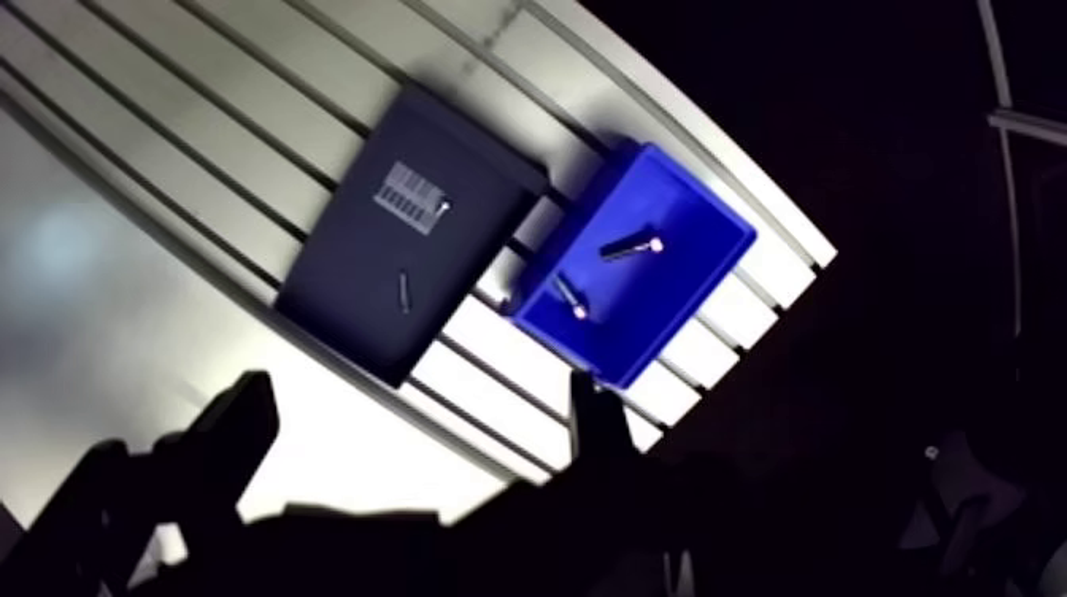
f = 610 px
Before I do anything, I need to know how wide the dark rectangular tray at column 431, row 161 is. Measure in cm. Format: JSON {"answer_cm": 12.8}
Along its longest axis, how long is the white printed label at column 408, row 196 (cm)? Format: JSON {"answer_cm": 5.1}
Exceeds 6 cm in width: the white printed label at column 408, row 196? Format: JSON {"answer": false}
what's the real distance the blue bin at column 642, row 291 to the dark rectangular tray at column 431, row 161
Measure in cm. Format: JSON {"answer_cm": 19.3}
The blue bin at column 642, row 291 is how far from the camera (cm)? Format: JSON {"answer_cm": 48.0}
